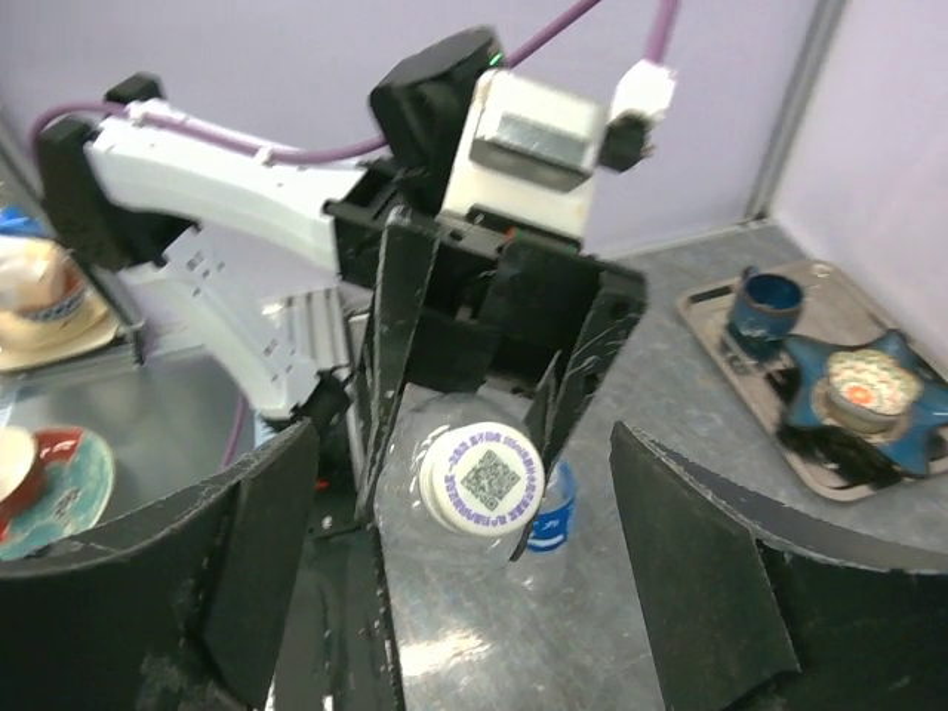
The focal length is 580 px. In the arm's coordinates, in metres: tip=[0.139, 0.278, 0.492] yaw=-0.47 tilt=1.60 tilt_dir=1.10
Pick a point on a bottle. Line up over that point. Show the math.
Bottle: at (459, 492)
Where the gripper would land: (464, 444)
Error right in the image ≈ -0.001 m
Error up in the image ≈ -0.011 m
Image right, in the arm's axes = (cos(yaw), sin(yaw)) = (cos(-0.47), sin(-0.47)) = (0.892, -0.453)
Image up, in the arm's axes = (-sin(yaw), cos(yaw)) = (0.453, 0.892)
Move = error right · image right + error up · image up = -0.001 · (0.892, -0.453) + (-0.011) · (0.453, 0.892) = (-0.006, -0.009) m
New position = tip + move = (0.139, 0.278) + (-0.006, -0.009) = (0.133, 0.269) m
Distance to move = √((-0.006)² + (-0.009)²) = 0.011 m
Lined up to begin with (within 0.02 m)? 0.011 < 0.02, so yes
